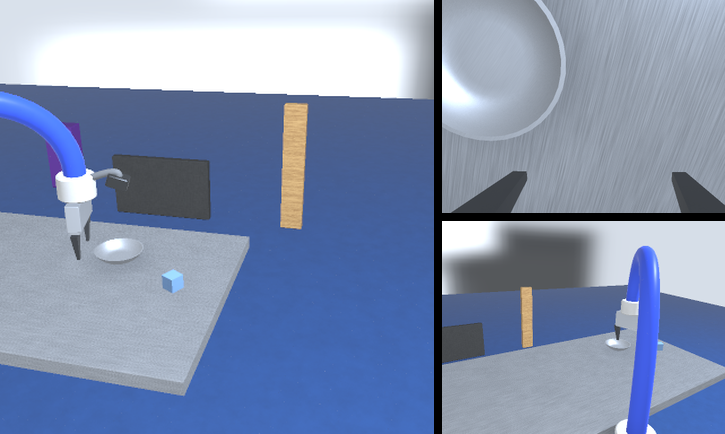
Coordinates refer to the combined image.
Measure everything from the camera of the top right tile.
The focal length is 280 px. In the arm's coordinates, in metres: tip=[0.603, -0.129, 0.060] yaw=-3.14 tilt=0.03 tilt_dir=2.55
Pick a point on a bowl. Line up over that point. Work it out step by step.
Bowl: at (479, 61)
Going straight down, the gripper lands at: (602, 131)
Offset right in the picture ≈ -0.082 m
Offset up in the picture ≈ 0.052 m
Picture right, in the arm's axes = (cos(yaw), sin(yaw)) = (cos(-3.14), sin(-3.14)) = (-1.000, -0.002)
Picture up, in the arm's axes = (-sin(yaw), cos(yaw)) = (0.002, -1.000)
Move = offset right × picture right + offset up × picture up = -0.082 × (-1.000, -0.002) + 0.052 × (0.002, -1.000) = (0.082, -0.052) m
Target = tip + move = (0.603, -0.129) + (0.082, -0.052) = (0.685, -0.181) m
Distance to move = √(0.082² + (-0.052)²) = 0.097 m
Lined up before the move (within 0.02 m)? 0.097 ≥ 0.02, so no
